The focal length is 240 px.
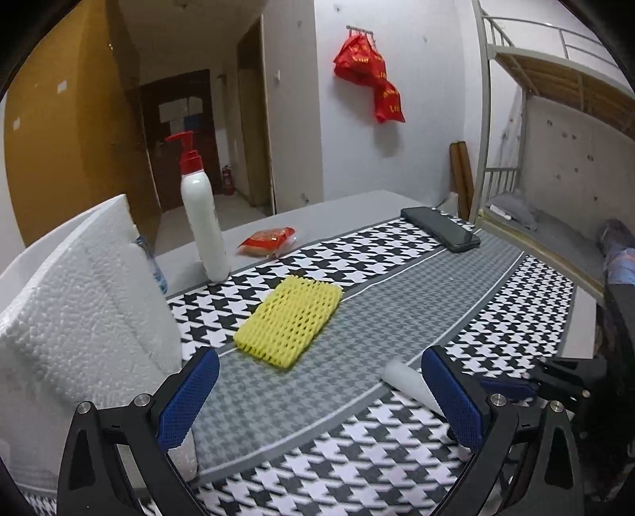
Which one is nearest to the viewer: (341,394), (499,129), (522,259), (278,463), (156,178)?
(278,463)

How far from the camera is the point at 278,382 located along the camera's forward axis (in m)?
0.191

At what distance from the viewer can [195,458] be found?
0.407ft

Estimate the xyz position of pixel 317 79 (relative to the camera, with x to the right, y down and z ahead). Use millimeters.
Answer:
(-11, -1043, 986)

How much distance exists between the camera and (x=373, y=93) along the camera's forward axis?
115.4 cm

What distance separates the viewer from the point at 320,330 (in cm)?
23.7

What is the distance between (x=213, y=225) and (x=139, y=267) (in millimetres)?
129

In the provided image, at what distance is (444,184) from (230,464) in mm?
2379

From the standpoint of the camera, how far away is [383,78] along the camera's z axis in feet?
3.347

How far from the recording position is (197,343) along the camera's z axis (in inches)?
8.88

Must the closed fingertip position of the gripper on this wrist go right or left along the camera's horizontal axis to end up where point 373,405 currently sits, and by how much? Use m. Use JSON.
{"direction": "right", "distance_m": 0.042}

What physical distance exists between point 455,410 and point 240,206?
123.90 inches

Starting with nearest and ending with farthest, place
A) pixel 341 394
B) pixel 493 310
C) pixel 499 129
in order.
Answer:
pixel 341 394, pixel 493 310, pixel 499 129

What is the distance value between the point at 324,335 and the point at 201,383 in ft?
0.507

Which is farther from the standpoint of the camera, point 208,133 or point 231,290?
point 208,133

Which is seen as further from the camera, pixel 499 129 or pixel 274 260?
pixel 499 129

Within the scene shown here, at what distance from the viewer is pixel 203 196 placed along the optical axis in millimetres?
249

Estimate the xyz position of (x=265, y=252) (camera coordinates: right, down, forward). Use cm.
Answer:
(-7.7, -3.5, 34.6)

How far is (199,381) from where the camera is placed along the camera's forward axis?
0.284ft

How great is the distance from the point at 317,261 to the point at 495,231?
129.3cm

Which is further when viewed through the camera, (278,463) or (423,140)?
(423,140)

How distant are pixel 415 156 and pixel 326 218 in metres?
1.549

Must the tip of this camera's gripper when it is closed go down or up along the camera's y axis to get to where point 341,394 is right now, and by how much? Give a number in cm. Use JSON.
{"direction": "down", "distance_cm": 6.0}

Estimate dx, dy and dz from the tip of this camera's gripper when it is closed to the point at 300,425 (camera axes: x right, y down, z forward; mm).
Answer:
(-14, 77, 28)

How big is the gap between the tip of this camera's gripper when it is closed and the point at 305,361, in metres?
0.088

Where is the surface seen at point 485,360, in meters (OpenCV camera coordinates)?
(0.160, 0.081, 0.185)

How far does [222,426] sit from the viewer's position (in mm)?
155
